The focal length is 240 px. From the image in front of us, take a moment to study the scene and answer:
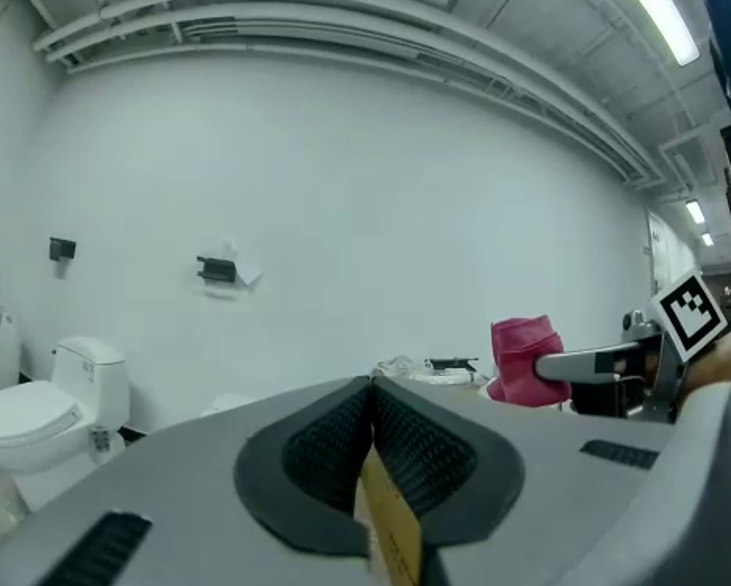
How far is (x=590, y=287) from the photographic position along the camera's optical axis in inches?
59.07

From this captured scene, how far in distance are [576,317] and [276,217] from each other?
85.02 inches

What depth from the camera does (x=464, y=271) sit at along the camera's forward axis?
1244mm

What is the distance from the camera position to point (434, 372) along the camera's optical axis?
3.379 feet

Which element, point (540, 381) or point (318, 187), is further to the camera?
point (318, 187)

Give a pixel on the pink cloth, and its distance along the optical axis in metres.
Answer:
(525, 364), 0.220 metres

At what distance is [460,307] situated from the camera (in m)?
1.244

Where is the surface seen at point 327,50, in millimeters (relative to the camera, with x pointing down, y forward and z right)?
(-1462, 998, -243)

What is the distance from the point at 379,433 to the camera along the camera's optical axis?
0.347 ft

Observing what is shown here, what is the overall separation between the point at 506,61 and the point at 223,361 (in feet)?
7.714

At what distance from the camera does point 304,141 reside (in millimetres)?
1060

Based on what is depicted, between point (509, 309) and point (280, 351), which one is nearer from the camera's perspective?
point (280, 351)

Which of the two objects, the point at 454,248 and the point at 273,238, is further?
the point at 454,248

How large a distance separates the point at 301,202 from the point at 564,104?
200.1 cm

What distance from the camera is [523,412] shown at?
0.232ft

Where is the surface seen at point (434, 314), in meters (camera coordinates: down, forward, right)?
(0.115, 1.213, 0.358)

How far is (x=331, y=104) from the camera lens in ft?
3.535

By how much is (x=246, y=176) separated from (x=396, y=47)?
1241 mm
